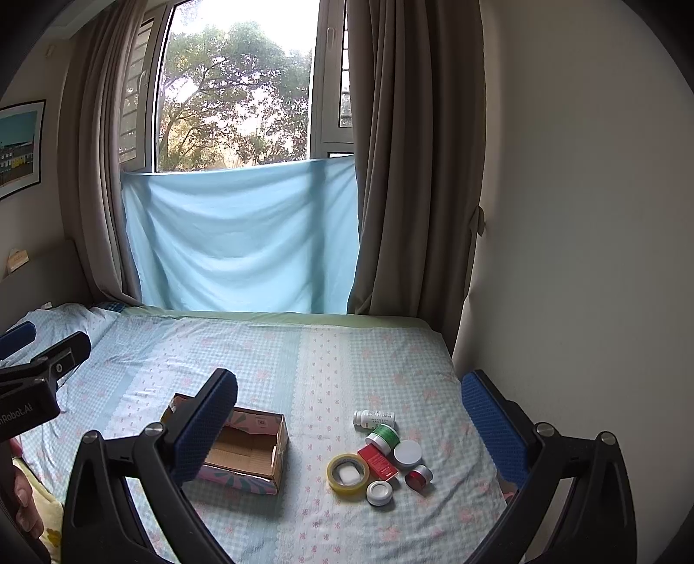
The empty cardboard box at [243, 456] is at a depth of 0.543 m.
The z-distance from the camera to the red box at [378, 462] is 0.521 m.
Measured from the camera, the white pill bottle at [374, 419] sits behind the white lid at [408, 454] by 0.092 m.
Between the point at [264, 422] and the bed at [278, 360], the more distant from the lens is the bed at [278, 360].
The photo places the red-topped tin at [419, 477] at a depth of 0.471 m.
